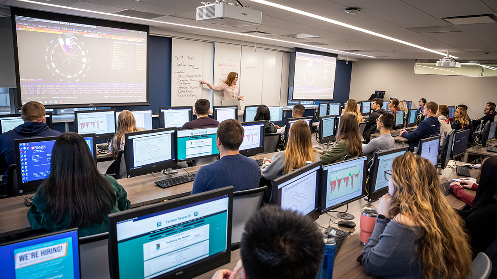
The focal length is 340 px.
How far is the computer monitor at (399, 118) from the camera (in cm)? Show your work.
Edge pixels: (401, 110), (400, 127)
True span ≈ 39.6 cm
Span in the image = √((401 - 400)² + (127 - 110)²) = 17 px
Distance = focal length × true span / span in the image = 340 × 39.6 / 17 = 792.0 cm
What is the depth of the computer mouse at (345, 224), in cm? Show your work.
Edge pixels: (338, 222), (356, 225)
True span ≈ 12.6 cm
Span in the image = √((356 - 338)² + (225 - 222)²) = 18 px
Distance = focal length × true span / span in the image = 340 × 12.6 / 18 = 238.0 cm
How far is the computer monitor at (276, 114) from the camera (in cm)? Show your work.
Edge pixels: (275, 106), (275, 121)
True span ≈ 33.7 cm
Span in the image = 121 - 106 = 15 px
Distance = focal length × true span / span in the image = 340 × 33.7 / 15 = 763.9 cm
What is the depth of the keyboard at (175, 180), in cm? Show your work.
Edge pixels: (155, 184), (195, 174)
True span ≈ 39.2 cm
Span in the image = √((195 - 155)² + (184 - 174)²) = 41 px
Distance = focal length × true span / span in the image = 340 × 39.2 / 41 = 325.1 cm
